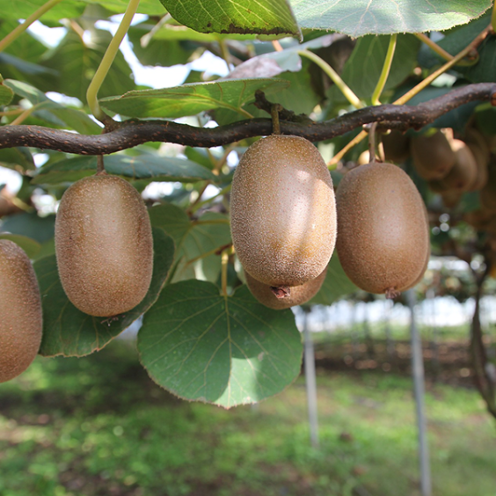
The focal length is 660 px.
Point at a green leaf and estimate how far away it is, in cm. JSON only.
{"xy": [190, 98], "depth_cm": 33.3}
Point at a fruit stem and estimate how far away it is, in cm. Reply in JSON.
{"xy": [413, 92], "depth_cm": 37.0}
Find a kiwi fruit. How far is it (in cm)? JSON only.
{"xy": [283, 212], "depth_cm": 29.2}
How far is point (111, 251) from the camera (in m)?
0.308
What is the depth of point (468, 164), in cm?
55.1
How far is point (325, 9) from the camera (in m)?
0.314
